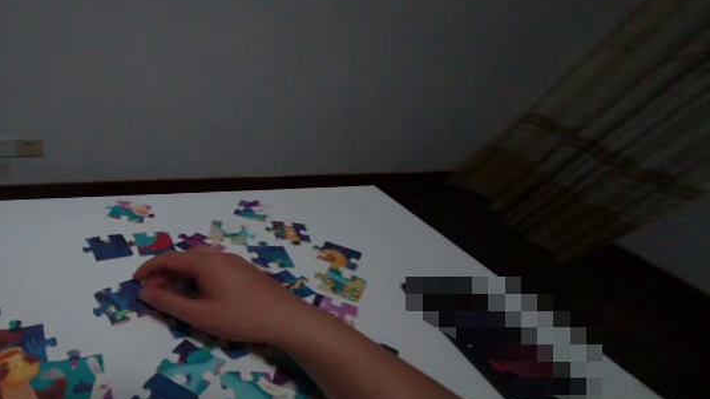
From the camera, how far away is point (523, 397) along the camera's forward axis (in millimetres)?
436

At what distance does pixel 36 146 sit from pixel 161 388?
1.273m

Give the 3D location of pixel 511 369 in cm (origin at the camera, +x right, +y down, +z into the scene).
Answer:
(12.5, 19.8, 45.3)

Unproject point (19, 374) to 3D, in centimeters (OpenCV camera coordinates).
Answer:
(-23.2, 17.7, 22.9)

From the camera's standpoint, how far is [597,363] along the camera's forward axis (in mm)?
484

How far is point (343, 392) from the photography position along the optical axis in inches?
12.13

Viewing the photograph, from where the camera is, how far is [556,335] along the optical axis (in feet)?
1.591

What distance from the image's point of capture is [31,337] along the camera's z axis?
260mm

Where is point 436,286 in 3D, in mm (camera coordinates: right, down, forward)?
(78, 123, 523)

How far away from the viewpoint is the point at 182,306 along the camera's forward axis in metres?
0.305

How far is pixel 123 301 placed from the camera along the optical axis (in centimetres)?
32.7

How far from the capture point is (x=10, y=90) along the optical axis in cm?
103.8

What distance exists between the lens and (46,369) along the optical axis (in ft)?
0.800
